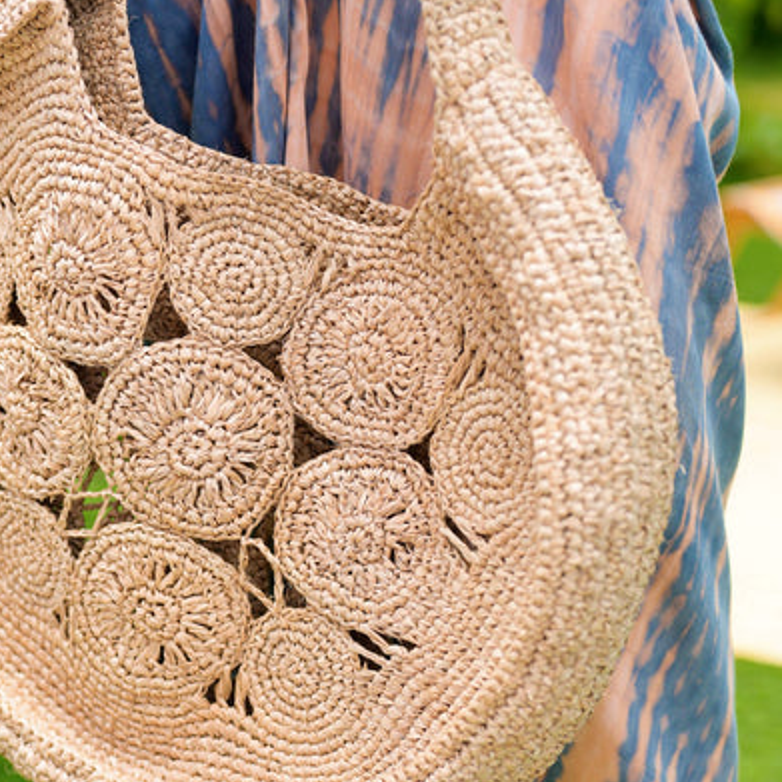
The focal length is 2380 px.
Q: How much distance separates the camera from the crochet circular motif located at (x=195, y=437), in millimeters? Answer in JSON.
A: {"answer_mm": 1118}
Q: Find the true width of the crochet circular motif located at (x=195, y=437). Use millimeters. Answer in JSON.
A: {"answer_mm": 96}
